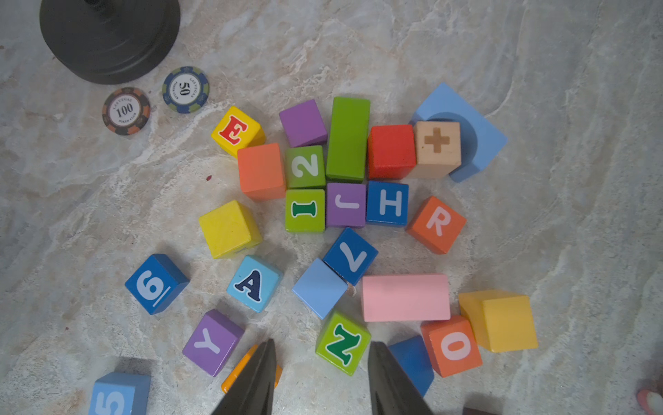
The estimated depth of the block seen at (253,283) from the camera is 166 mm.
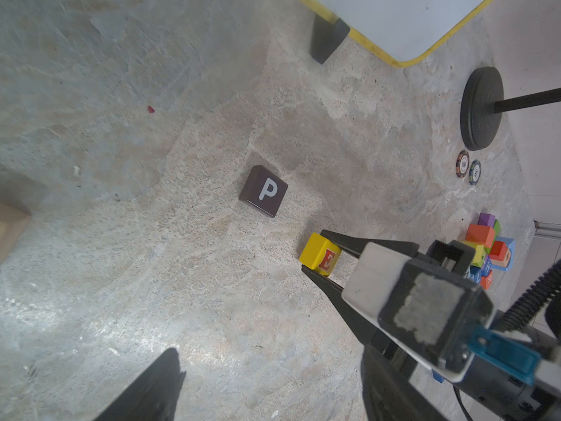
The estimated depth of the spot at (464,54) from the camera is 350 mm.
